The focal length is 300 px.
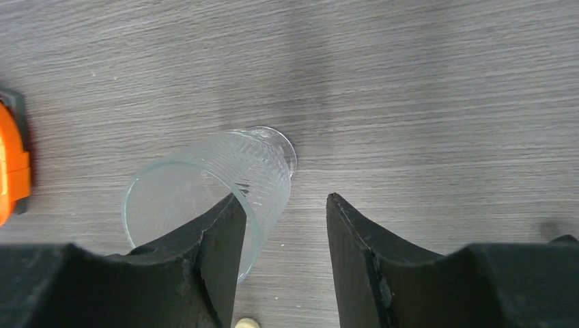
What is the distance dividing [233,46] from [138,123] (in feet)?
0.35

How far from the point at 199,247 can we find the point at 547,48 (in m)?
0.23

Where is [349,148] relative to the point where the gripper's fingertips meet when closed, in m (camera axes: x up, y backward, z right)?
(0.029, -0.071, 0.046)

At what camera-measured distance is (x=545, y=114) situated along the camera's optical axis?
0.19 metres

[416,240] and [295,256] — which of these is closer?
[416,240]

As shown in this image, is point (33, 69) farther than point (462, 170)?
Yes

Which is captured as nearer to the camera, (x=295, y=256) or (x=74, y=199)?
(x=295, y=256)

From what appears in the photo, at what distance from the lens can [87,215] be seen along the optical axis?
0.30 metres

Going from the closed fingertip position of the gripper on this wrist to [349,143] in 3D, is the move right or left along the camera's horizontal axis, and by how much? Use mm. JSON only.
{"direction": "right", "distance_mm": 46}

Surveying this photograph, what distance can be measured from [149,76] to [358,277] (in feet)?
0.76

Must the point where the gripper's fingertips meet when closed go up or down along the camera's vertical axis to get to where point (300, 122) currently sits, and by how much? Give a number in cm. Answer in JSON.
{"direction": "up", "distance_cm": 4.9}

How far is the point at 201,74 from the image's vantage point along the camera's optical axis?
0.750 ft

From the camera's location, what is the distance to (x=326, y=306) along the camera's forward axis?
26.5 cm

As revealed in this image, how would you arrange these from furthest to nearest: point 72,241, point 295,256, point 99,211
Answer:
point 72,241 > point 99,211 > point 295,256

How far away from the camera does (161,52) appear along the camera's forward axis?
0.23 metres

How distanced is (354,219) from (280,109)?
137 millimetres

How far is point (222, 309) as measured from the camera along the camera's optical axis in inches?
3.85

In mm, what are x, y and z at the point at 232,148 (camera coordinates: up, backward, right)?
(9, -155, -31)

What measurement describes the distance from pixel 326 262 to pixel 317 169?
83 millimetres

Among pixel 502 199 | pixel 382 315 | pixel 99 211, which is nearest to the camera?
pixel 382 315

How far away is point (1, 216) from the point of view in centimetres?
28.1

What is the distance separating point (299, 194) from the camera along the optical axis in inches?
9.44

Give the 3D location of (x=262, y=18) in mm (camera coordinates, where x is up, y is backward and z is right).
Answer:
(104, -208, -20)

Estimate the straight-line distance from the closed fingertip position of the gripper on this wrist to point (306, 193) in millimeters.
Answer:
90

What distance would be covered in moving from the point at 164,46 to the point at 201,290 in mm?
211

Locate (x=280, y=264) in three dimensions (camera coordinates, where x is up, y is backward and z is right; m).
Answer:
(-0.089, -0.263, -0.010)

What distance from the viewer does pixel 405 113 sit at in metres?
0.20
